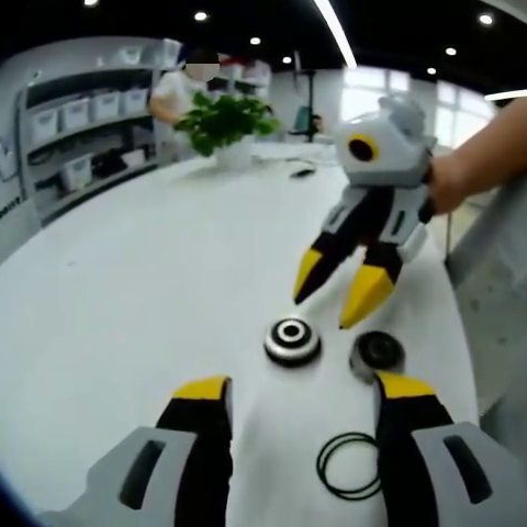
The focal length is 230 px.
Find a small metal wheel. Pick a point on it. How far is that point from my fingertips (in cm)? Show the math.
Where the fingertips would meet: pixel (305, 379), depth ≈ 11.6 cm
Small metal wheel: pixel (291, 343), depth ≈ 16.2 cm
Ahead = object depth - fingertip depth = 16.2 - 11.6 = 4.6 cm
Right of the fingertips ≈ -0.9 cm
Down from the fingertips ≈ -0.6 cm
Straight-line distance = √(ahead² + right² + down²) = √(4.6² + (-0.9)² + (-0.6)²) = 4.7 cm
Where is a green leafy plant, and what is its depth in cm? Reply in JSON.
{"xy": [219, 123], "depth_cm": 61.4}
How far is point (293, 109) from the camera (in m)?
3.823
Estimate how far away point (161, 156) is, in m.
1.811
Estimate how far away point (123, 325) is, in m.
0.183
